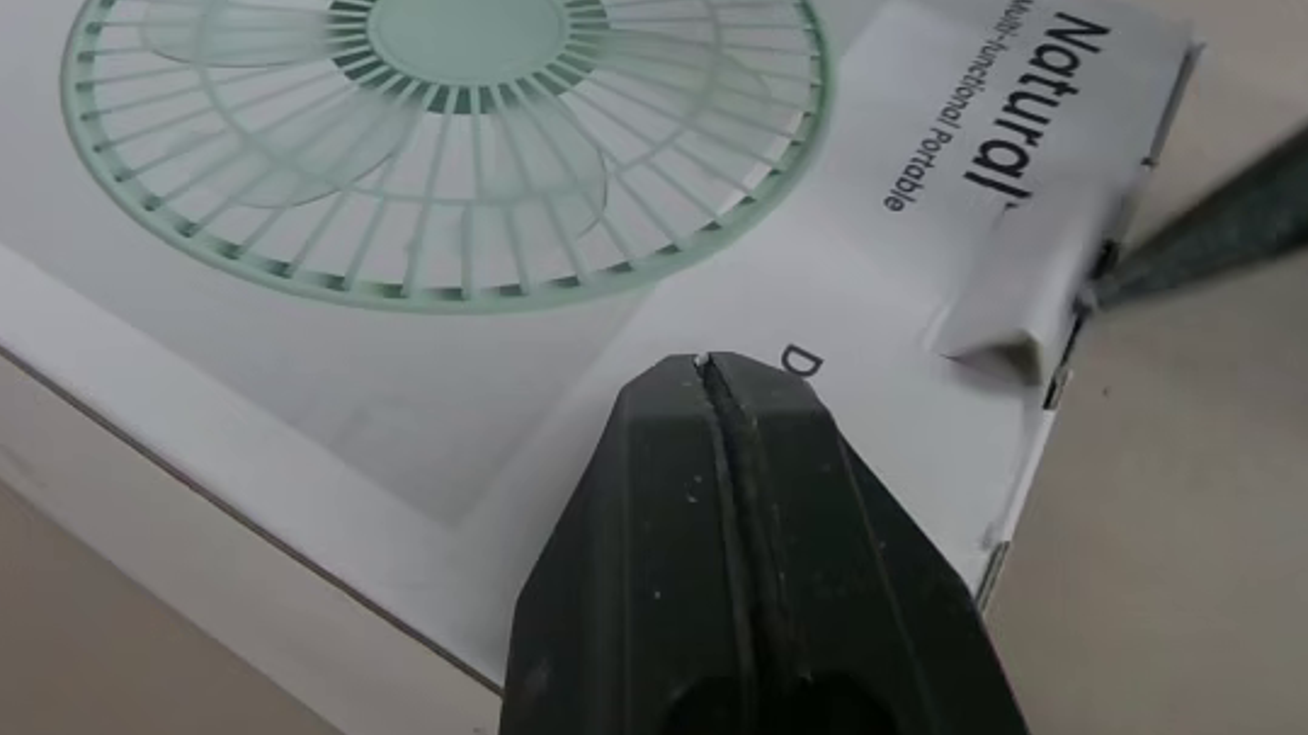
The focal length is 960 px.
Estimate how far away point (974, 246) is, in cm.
12.8
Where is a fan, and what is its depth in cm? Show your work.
Position in the image: (425, 83)
Edges: (64, 81), (826, 81)
Apparent size = 826 − 64 = 762 px
Actual size ≈ 10.9 cm
Distance from the camera = focal length × actual size / apparent size = 960 × 10.9 / 762 = 13.7 cm
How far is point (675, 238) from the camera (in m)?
0.12
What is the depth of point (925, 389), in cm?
11.2
